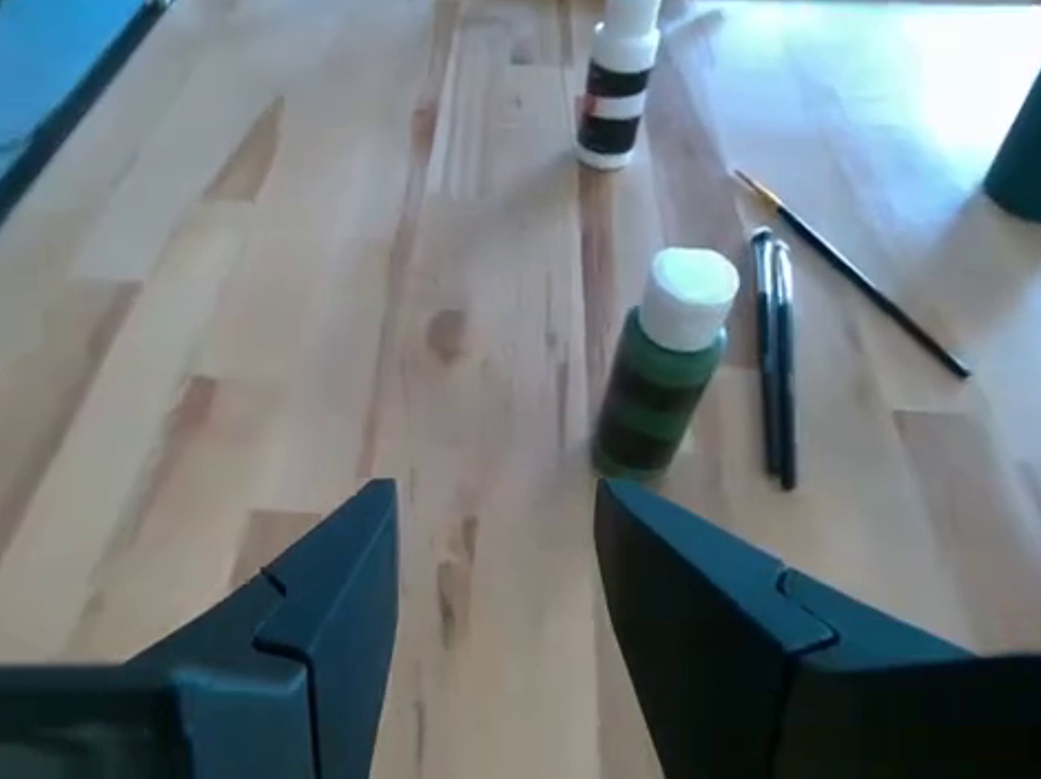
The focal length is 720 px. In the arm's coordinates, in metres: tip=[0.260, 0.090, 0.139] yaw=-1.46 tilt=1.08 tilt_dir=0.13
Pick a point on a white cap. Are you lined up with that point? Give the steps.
White cap: pixel (687, 299)
Going straight down, the gripper lands at: (497, 758)
Error right in the picture ≈ 0.061 m
Error up in the picture ≈ 0.102 m
Picture right, in the arm's axes = (cos(yaw), sin(yaw)) = (cos(-1.46), sin(-1.46)) = (0.111, -0.994)
Picture up, in the arm's axes = (-sin(yaw), cos(yaw)) = (0.994, 0.111)
Move = error right × picture right + error up × picture up = 0.061 × (0.111, -0.994) + 0.102 × (0.994, 0.111) = (0.108, -0.049) m
Goal = tip + move = (0.260, 0.090) + (0.108, -0.049) = (0.368, 0.041) m
Length of the move = √(0.108² + (-0.049)²) = 0.119 m
Lined up (within 0.02 m)? 0.119 ≥ 0.02, so no
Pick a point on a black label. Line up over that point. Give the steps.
Black label: pixel (619, 82)
Going straight down, the gripper lands at: (497, 758)
Error right in the picture ≈ 0.079 m
Error up in the picture ≈ 0.311 m
Picture right, in the arm's axes = (cos(yaw), sin(yaw)) = (cos(-1.46), sin(-1.46)) = (0.111, -0.994)
Picture up, in the arm's axes = (-sin(yaw), cos(yaw)) = (0.994, 0.111)
Move = error right × picture right + error up × picture up = 0.079 × (0.111, -0.994) + 0.311 × (0.994, 0.111) = (0.318, -0.044) m
Goal = tip + move = (0.260, 0.090) + (0.318, -0.044) = (0.578, 0.046) m
Length of the move = √(0.318² + (-0.044)²) = 0.321 m
Lined up before the move (within 0.02 m)? 0.321 ≥ 0.02, so no
